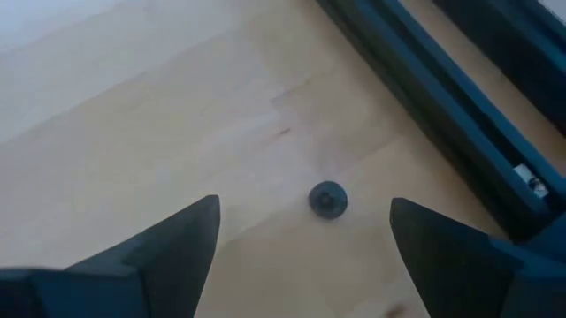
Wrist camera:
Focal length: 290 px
the surface at <187, 30> camera range = 166 mm
distance camera to the surface at <409, 133> = 139 mm
measured depth of the surface at <188, 162> = 142 mm
the surface at <112, 153> distance from lens = 146 mm
camera depth of the surface at <451, 50> = 148 mm
the surface at <474, 190> camera distance = 128 mm
